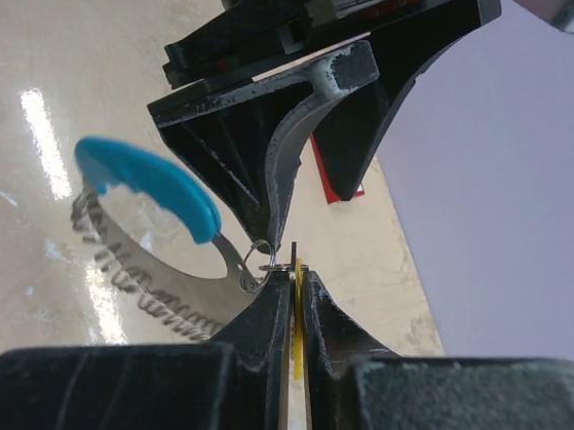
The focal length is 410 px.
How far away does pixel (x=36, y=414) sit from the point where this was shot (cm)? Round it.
3 centimetres.
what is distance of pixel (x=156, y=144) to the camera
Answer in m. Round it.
0.54 metres.
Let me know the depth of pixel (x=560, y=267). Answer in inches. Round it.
22 inches.
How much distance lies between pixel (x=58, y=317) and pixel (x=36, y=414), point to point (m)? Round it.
0.48 metres.
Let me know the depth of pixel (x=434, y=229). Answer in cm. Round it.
72 centimetres.
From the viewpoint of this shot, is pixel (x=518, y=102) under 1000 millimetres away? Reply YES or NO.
YES.
